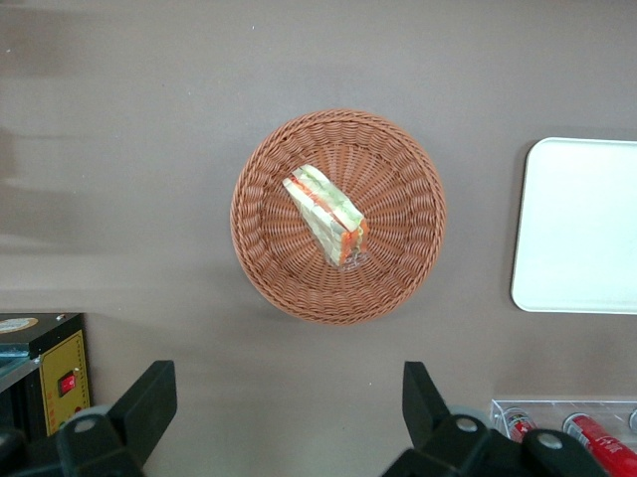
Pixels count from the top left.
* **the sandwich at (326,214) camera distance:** 18.3 inches
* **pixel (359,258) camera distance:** 22.7 inches
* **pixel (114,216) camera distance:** 22.3 inches
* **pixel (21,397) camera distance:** 18.5 inches
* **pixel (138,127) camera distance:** 21.6 inches
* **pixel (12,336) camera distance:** 19.6 inches
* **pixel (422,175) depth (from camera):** 20.8 inches
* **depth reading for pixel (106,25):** 20.8 inches
